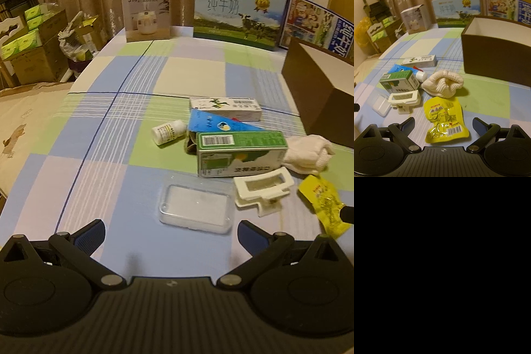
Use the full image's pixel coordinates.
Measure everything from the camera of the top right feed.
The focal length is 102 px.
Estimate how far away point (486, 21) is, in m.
0.309
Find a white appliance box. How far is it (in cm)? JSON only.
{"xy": [415, 19], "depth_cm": 49.2}
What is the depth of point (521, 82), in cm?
21.8
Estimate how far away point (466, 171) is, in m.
0.039
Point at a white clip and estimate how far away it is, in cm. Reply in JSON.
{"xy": [404, 99], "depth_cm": 23.0}
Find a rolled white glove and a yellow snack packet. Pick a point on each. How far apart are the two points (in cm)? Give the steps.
Rolled white glove: pixel (444, 84), depth: about 20.6 cm
Yellow snack packet: pixel (445, 119), depth: about 19.2 cm
Offset across the image: about 6.9 cm
Depth offset = 20.6 - 19.2 = 1.4 cm
Total distance = sqrt(offset across the image^2 + depth offset^2) = sqrt(6.9^2 + 1.4^2) = 7.0 cm
